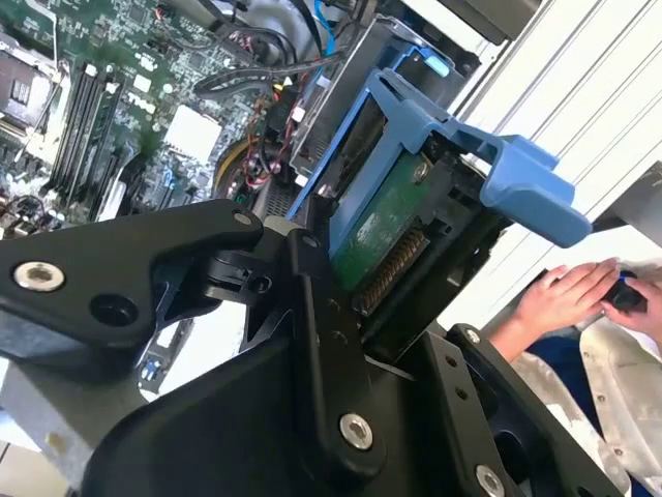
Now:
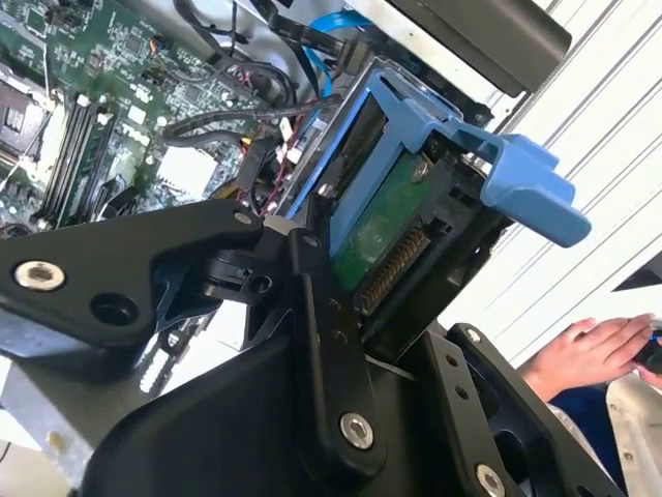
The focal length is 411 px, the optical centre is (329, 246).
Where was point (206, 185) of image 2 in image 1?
[211, 150]
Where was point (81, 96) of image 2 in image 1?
[89, 66]
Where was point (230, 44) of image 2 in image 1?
[231, 11]
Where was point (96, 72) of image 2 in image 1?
[101, 43]
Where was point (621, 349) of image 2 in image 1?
[591, 290]
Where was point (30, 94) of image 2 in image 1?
[36, 66]
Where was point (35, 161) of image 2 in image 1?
[43, 133]
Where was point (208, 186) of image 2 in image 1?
[213, 151]
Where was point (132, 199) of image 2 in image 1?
[143, 165]
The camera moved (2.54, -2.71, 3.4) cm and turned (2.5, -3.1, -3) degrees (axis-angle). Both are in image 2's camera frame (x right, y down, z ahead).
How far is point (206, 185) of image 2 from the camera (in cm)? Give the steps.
Same point in image 1: (211, 150)
Lens distortion: small
Without the rotation = (211, 150) rotated by (-2.5, 3.1, 3) degrees = (240, 165)
Disparity in x = 240 − 206 = 34 px
Pixels from centre = 240 − 329 = -89 px
Depth = (focal length × move right − pixels from centre × move ahead) / disparity = (411 × 2.54 − (-89) × 3.4) / 34 = (1043.94 − (-302.6)) / 34 = 1346.54 / 34 = 39.6 cm
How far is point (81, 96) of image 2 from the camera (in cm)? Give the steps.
Same point in image 1: (89, 66)
Lens distortion: small
Without the rotation = (89, 66) rotated by (-2.5, 3.1, 3) degrees = (131, 81)
Disparity in x = 131 − 81 = 50 px
Pixels from centre = 131 − 329 = -198 px
Depth = (focal length × move right − pixels from centre × move ahead) / disparity = (411 × 2.54 − (-198) × 3.4) / 50 = (1043.94 − (-673.2)) / 50 = 1717.14 / 50 = 34.3 cm
